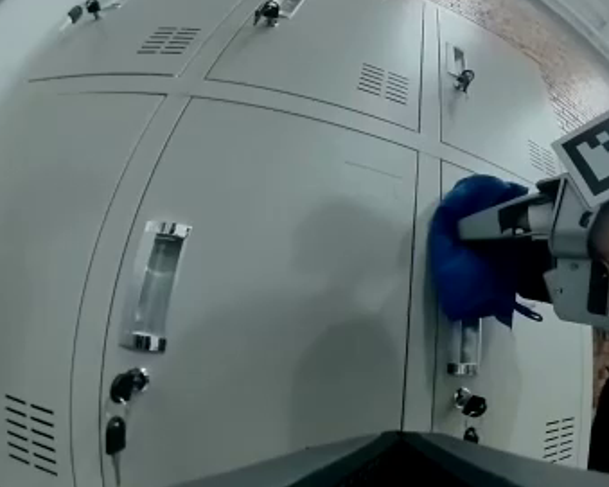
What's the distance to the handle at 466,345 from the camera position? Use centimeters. 22.3
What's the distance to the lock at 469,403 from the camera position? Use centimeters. 18.8
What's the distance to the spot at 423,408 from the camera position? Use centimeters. 20.0
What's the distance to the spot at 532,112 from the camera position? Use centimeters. 39.3
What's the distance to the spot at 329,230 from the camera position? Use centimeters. 25.9
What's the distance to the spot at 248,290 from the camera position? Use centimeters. 23.4
